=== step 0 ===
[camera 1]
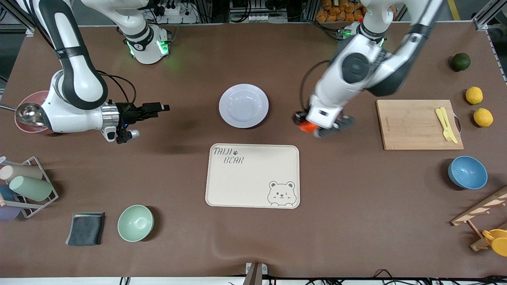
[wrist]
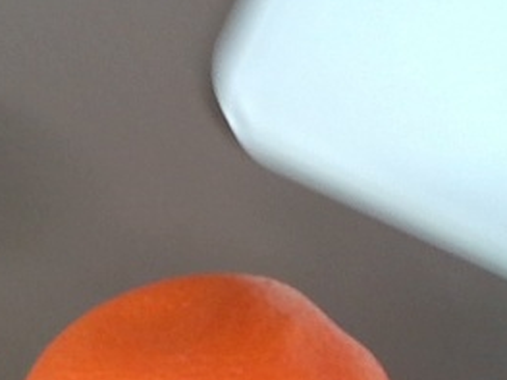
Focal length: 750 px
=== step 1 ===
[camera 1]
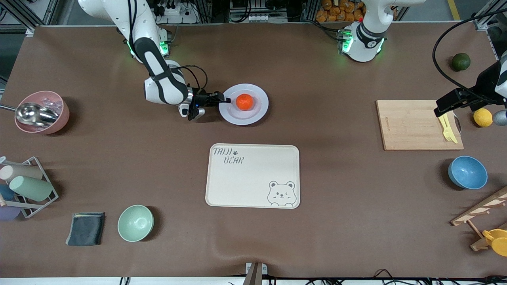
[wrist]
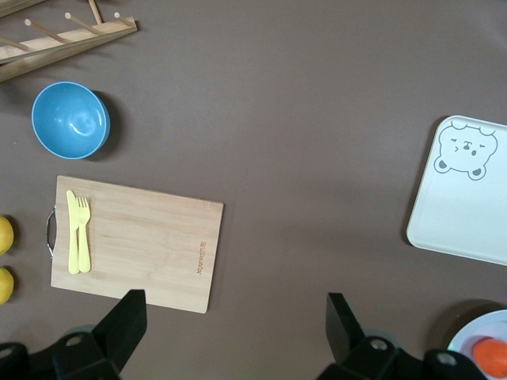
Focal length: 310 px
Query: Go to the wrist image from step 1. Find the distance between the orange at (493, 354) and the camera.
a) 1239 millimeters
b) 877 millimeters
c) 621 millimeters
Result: c
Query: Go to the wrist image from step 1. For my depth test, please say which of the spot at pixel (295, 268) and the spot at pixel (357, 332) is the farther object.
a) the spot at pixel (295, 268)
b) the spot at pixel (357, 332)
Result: a
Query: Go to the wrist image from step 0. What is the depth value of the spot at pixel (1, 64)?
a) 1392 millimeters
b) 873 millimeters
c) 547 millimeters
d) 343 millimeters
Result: d
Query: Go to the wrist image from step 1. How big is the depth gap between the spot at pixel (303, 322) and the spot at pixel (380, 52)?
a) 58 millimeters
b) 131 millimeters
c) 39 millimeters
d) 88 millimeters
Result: d
